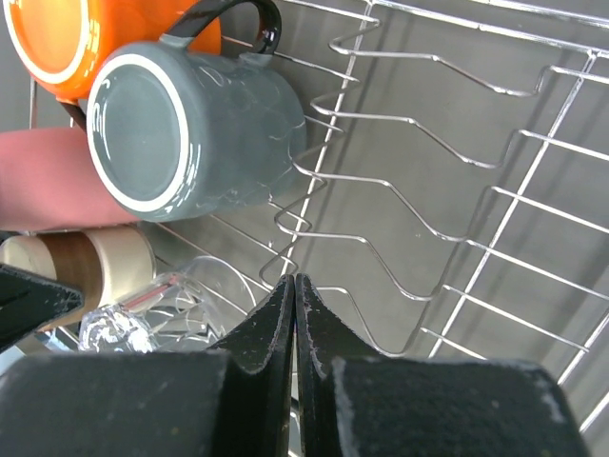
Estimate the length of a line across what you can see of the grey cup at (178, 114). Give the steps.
Physical size ≈ 11.1 cm
Edge pixels: (88, 136), (290, 87)
Size in pixels = sqrt((290 - 88)^2 + (136 - 87)^2) = 208 px
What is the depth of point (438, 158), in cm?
22.2
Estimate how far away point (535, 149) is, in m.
0.199
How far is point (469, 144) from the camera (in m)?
0.213
